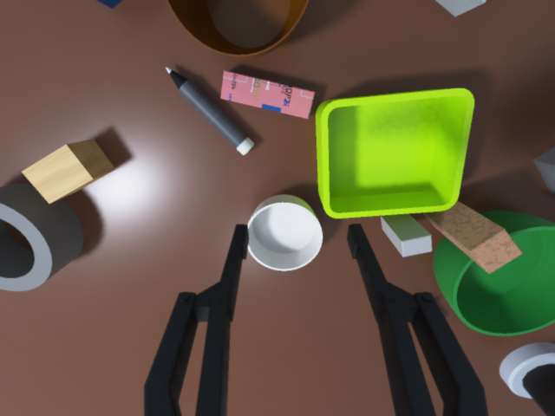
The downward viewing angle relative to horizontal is 68 deg.
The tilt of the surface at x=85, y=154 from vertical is 0 deg.
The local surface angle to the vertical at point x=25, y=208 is 0 deg.
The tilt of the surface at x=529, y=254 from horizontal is 0 deg.
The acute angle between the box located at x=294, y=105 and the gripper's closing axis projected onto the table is 13 deg.
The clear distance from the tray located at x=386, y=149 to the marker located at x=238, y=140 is 2.5 inches.
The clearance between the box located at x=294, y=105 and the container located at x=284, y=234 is 3.2 inches.
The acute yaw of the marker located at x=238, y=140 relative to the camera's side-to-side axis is 46 deg.
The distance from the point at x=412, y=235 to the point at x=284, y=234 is 5.2 inches.
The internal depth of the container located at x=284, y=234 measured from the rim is 1.1 inches.
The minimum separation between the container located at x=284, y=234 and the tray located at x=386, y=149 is 0.5 inches.
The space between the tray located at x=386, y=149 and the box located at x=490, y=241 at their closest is 0.5 inches.
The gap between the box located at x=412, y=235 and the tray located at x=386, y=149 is 0.6 inches.
